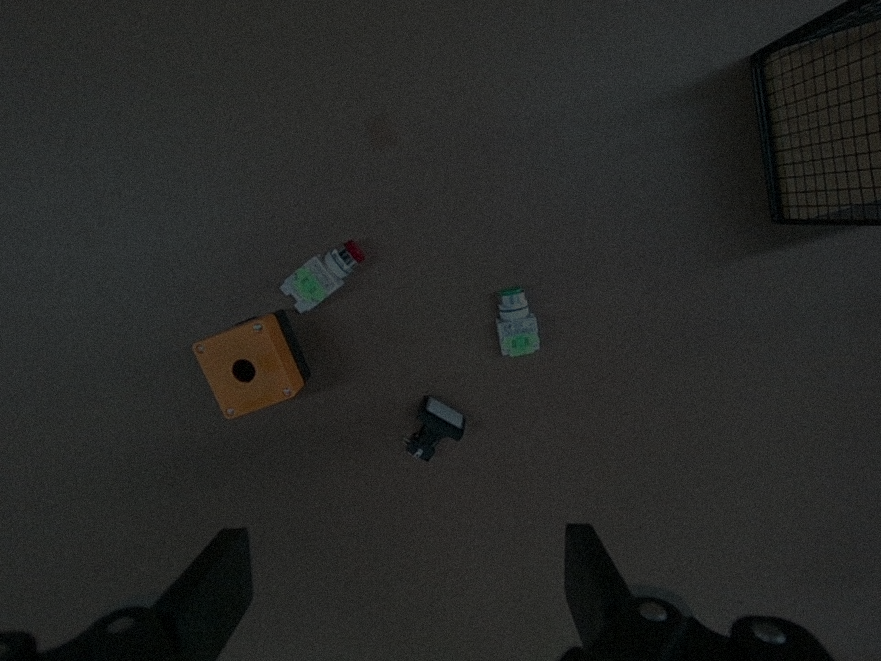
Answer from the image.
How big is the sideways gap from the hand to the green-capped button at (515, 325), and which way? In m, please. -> Right by 0.077 m
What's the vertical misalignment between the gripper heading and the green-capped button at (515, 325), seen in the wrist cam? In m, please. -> Up by 0.042 m
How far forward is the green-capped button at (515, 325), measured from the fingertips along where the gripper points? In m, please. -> 0.353 m
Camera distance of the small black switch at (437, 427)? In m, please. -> 0.526 m
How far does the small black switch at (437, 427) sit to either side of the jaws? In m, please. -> Right by 0.002 m
